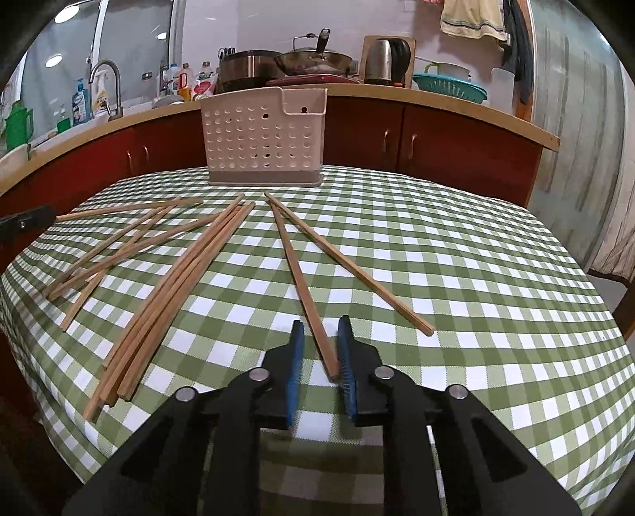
z offset the pinkish perforated utensil holder @ x=262, y=139 from the single chopstick @ x=296, y=270 (centimetres):
12
z offset point x=466, y=152 from point x=401, y=254 (centimetres):
26
z offset the tablecloth @ x=476, y=278 from point x=375, y=391 (centimetres):
11
z offset point x=237, y=162 from point x=453, y=359 (centimetres):
20
z offset point x=283, y=186 from point x=313, y=447 (centimetres):
25
the single chopstick @ x=296, y=270 to point x=313, y=447 straight line (centimetres):
12
